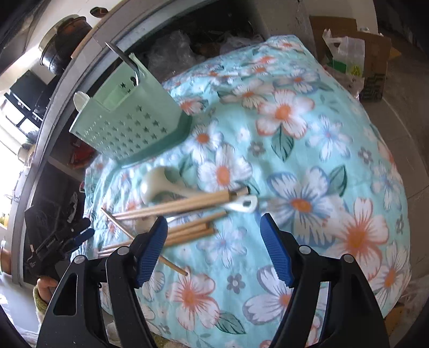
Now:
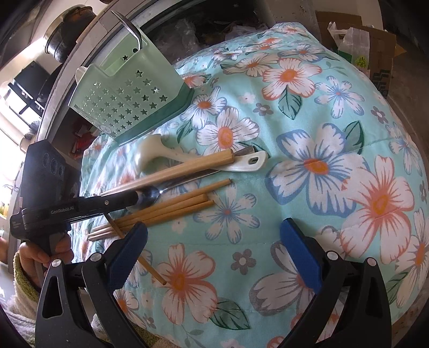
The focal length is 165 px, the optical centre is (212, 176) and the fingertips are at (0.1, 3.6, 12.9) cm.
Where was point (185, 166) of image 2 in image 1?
[188, 202]
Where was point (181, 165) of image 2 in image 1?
[185, 200]
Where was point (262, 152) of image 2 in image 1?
[255, 196]
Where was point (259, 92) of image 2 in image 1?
[253, 126]
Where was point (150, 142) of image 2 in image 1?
[155, 176]
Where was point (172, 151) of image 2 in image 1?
[175, 186]
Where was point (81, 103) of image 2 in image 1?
[82, 131]
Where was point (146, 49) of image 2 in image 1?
[144, 82]
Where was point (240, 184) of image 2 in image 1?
[235, 217]
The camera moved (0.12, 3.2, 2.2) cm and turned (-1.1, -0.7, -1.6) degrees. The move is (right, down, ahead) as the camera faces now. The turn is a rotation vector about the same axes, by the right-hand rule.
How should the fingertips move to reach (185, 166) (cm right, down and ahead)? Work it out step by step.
Match in image 1: (188, 202)
Lens distortion: small
Without the rotation = (188, 202) rotated by (1.1, 0.7, 1.6) degrees = (189, 198)
Shift in y = 198 - 166 = 32 px
Pixels from centre = 198 - 176 = 22 px
Depth = (focal length * move down - pixels from centre * move ahead) / shift = (165 * 3.2 - 22 * 2.2) / 32 = (528 - 48.4) / 32 = 479.6 / 32 = 15.0 cm
Right of the camera = (x - centre x) * depth / focal length = (185 - 212) * 15.0 / 165 = -2.5 cm
Down from the camera = (y - centre y) * depth / focal length = (166 - 176) * 15.0 / 165 = -0.9 cm
Offset = (right, down, depth) - fingertips = (-2.5, -0.9, 15.0) - (0.1, 3.6, 12.9) = (-2.6, -4.5, 2.1) cm
Between the fingers? no
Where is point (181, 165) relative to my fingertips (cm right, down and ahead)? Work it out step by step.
Match in image 1: (185, 200)
Lens distortion: small
Without the rotation = (185, 200) rotated by (1.1, 0.7, 1.6) degrees = (187, 196)
Shift in y = 196 - 165 = 31 px
Pixels from centre = 196 - 176 = 20 px
Depth = (focal length * move down - pixels from centre * move ahead) / shift = (165 * 3.2 - 20 * 2.2) / 31 = (528 - 44) / 31 = 484 / 31 = 15.6 cm
Right of the camera = (x - centre x) * depth / focal length = (181 - 212) * 15.6 / 165 = -2.9 cm
Down from the camera = (y - centre y) * depth / focal length = (165 - 176) * 15.6 / 165 = -1.0 cm
Offset = (right, down, depth) - fingertips = (-2.9, -1.0, 15.6) - (0.1, 3.6, 12.9) = (-3.0, -4.6, 2.7) cm
Between the fingers? no
